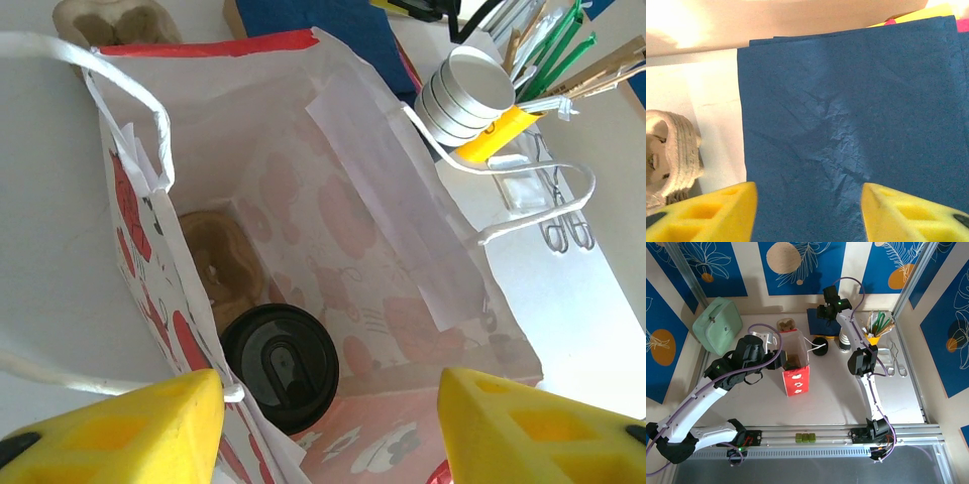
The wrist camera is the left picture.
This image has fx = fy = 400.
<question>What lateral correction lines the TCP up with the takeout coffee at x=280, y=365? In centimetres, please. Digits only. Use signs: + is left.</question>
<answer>+3.2</answer>
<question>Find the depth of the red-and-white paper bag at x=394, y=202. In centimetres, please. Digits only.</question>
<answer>21.8</answer>
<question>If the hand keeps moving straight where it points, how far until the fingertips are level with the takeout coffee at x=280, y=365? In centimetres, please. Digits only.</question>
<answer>14.2</answer>
